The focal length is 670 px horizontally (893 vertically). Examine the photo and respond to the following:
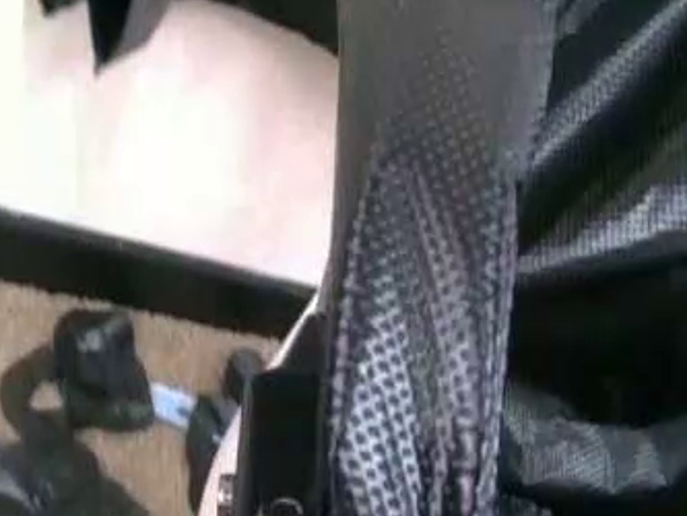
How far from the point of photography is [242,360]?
0.563 meters

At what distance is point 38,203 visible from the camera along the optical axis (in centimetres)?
48.9

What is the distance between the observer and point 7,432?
429mm

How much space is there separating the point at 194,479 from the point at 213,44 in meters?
0.231

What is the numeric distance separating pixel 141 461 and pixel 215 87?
0.681 ft

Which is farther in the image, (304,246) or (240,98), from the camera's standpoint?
(304,246)

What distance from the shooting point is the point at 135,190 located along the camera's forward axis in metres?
0.506

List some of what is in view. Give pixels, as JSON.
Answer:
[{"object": "bag", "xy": [421, 372]}]

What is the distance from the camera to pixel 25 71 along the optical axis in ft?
1.423

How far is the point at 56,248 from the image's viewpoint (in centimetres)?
50.3

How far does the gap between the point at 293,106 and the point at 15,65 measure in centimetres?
19.0

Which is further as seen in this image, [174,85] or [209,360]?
[209,360]

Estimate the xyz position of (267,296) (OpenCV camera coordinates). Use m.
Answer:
(-0.068, 0.026, 0.588)

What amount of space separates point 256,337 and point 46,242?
7.48 inches

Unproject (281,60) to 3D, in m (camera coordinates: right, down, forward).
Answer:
(-0.044, -0.101, 0.475)

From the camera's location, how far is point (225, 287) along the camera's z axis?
57.0 centimetres

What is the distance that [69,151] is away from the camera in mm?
473
